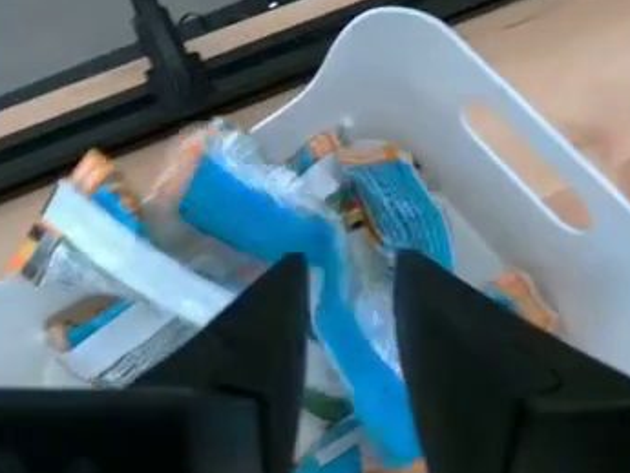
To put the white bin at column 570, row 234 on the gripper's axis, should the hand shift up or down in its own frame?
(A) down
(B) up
(A) down
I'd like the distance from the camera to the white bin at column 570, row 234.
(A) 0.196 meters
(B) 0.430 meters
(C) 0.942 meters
(A) 0.196 meters
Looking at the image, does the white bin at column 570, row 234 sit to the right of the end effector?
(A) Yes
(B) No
(A) Yes
